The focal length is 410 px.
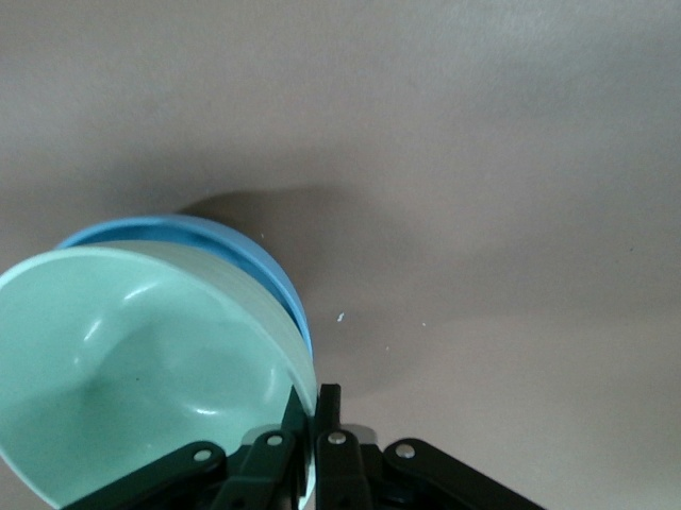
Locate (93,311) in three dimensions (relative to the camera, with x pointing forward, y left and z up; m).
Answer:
(0.177, 0.108, -0.024)

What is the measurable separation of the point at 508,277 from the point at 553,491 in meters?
0.173

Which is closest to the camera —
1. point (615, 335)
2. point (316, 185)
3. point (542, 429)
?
point (316, 185)

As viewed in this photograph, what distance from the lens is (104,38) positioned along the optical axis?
198 millimetres

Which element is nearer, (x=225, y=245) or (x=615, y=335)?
(x=225, y=245)

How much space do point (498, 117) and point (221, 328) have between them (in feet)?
0.552

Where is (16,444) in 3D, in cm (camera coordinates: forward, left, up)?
(15.8, 12.6, -7.3)

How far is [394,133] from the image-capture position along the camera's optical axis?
0.207 m

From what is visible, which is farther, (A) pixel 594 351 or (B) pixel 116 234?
(A) pixel 594 351

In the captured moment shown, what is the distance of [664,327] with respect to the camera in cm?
24.0

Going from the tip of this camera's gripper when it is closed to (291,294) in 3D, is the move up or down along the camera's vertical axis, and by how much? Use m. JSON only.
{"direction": "up", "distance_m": 0.041}

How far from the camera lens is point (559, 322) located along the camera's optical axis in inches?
9.49

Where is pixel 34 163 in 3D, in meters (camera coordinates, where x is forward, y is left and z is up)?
(0.222, 0.168, 0.051)

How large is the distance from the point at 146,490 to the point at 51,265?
0.094m

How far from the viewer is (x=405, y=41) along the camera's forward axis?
192mm

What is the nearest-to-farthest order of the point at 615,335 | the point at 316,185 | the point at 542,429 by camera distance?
the point at 316,185, the point at 615,335, the point at 542,429

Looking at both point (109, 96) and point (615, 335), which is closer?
point (109, 96)

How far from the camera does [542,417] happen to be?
0.266m

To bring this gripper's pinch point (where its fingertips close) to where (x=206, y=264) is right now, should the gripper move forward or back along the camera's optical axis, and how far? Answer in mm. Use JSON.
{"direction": "back", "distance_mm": 20}

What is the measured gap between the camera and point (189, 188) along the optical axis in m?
0.222

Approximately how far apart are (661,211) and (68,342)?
295mm

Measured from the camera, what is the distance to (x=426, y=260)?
231 millimetres

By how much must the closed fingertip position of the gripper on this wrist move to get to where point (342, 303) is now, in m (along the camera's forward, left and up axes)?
(0.079, -0.010, 0.032)

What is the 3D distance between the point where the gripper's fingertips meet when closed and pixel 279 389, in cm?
3.5

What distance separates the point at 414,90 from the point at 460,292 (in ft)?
0.372

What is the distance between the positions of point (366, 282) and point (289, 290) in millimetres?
50

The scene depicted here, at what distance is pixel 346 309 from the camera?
244 mm
